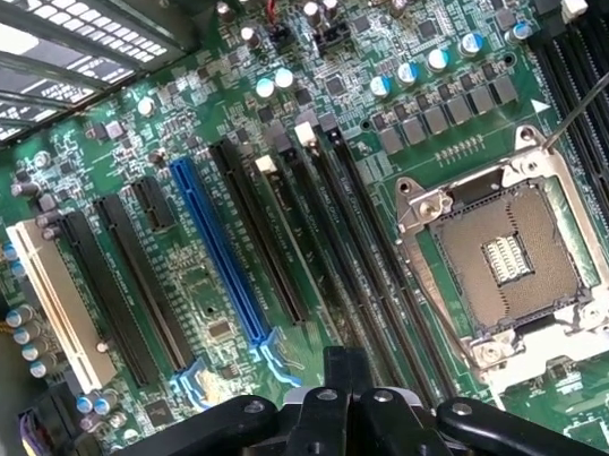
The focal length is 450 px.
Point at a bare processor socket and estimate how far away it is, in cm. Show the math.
Location: (507, 261)
Edge pixels: (427, 299), (593, 228)
Apparent span = √((593 - 427)² + (299 - 228)²) = 181 px
True span ≈ 7.9 cm
Distance from the camera = focal length · true span / apparent span = 450 · 7.9 / 181 = 19.6 cm
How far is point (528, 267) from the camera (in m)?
0.198
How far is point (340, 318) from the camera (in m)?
0.206
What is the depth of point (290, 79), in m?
0.193
